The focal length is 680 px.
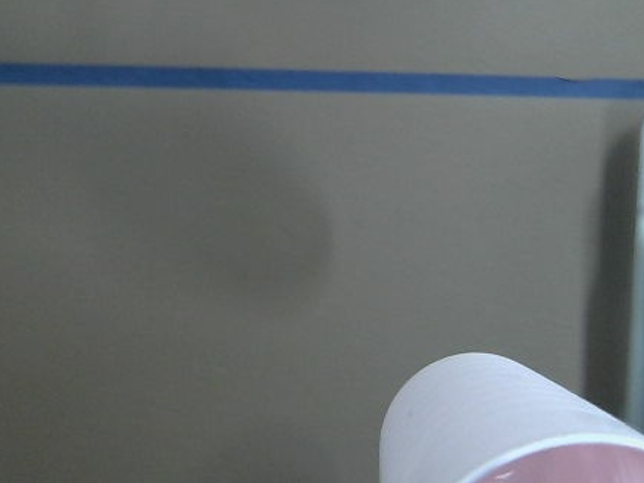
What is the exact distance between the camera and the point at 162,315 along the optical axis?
319mm

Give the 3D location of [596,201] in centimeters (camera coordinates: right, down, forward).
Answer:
(13.4, -2.0, 33.1)

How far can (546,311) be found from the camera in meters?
0.333

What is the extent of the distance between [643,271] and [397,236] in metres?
0.114

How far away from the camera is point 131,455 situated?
323 millimetres

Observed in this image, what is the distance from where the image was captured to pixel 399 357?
12.95 inches

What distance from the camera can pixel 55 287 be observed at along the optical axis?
0.314 m

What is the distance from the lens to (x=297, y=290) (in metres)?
0.323

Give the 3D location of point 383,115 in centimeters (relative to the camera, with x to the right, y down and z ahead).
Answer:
(2.9, -5.9, 32.0)

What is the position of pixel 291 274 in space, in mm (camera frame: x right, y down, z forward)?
(-14, 15, 322)

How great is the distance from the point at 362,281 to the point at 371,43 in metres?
0.112

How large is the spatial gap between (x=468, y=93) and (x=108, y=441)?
23.3cm

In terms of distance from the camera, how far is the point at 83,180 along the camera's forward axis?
1.022 feet

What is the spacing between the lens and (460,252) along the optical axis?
1.074 ft

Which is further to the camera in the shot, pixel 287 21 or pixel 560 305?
pixel 560 305

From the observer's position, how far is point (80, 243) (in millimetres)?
314

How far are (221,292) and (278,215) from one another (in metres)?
0.044

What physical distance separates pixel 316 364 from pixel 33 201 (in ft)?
0.489

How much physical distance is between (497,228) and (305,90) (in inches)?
4.47
